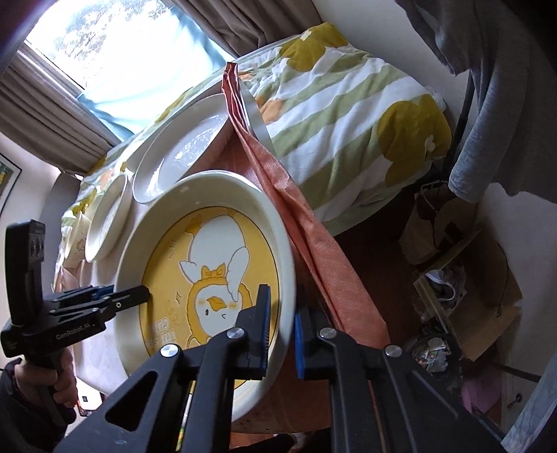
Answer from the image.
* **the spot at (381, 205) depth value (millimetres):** 527
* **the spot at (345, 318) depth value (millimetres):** 97
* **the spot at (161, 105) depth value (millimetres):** 1132
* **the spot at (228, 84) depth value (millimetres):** 203
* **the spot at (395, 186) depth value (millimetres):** 448
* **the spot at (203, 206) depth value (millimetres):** 183
